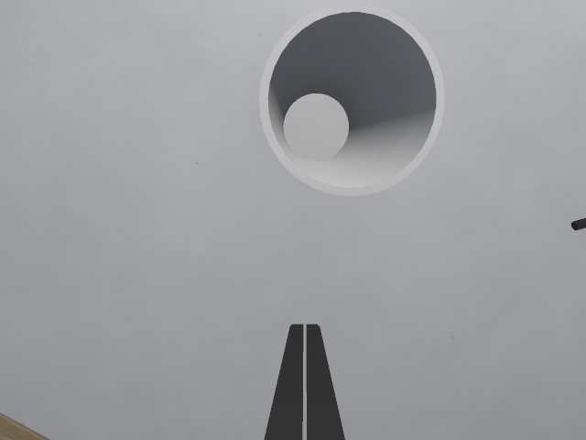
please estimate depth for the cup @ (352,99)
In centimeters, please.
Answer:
22.3
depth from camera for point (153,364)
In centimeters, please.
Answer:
26.3
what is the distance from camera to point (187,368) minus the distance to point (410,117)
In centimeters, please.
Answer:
10.3
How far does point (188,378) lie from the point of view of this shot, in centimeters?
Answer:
26.6
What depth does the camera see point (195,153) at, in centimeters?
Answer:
24.6
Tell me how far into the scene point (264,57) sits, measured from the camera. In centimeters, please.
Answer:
24.0
